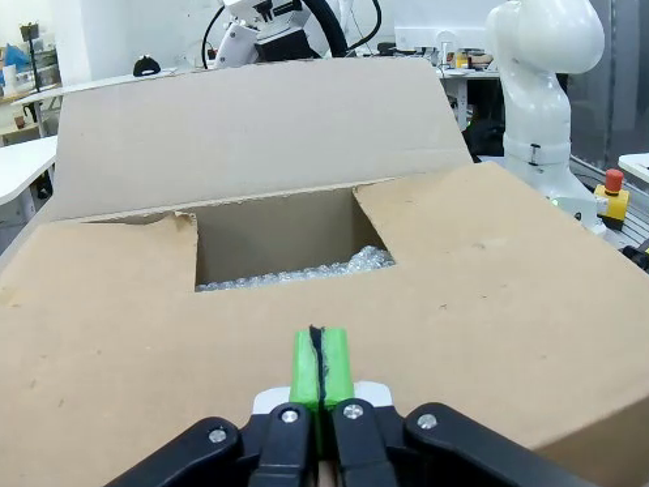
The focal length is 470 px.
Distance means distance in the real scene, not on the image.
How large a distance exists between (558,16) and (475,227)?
448 mm

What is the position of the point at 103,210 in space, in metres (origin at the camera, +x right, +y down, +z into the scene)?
(-0.164, -0.023, 0.326)

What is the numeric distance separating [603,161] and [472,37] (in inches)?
78.53

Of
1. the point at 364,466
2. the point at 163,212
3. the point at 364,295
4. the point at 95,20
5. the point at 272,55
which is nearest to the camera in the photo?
the point at 364,466

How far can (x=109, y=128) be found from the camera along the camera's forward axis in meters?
0.348

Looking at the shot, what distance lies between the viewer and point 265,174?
0.349 metres

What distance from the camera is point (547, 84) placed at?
0.629m

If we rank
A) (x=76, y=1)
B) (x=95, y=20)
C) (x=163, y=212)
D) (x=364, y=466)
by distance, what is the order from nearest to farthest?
(x=364, y=466) < (x=163, y=212) < (x=76, y=1) < (x=95, y=20)

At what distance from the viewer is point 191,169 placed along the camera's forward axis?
0.344 metres

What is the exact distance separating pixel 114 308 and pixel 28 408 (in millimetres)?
70

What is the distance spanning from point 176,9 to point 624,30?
169.01 inches

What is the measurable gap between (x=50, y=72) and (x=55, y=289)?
4.683 meters

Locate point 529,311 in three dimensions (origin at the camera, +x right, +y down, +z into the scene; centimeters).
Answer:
(9.0, 3.0, 19.4)

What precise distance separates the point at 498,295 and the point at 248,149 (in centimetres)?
22.4

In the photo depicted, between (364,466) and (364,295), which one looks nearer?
(364,466)

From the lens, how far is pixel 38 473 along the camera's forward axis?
0.401 ft

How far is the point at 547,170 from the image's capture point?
26.28 inches

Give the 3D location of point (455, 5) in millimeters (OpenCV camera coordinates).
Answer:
(654, -1140, 2038)

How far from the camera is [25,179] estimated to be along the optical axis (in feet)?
2.810

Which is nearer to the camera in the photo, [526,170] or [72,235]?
[72,235]

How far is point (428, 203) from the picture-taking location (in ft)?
0.999

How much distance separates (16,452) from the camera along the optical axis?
0.417 feet

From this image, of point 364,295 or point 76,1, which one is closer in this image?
point 364,295
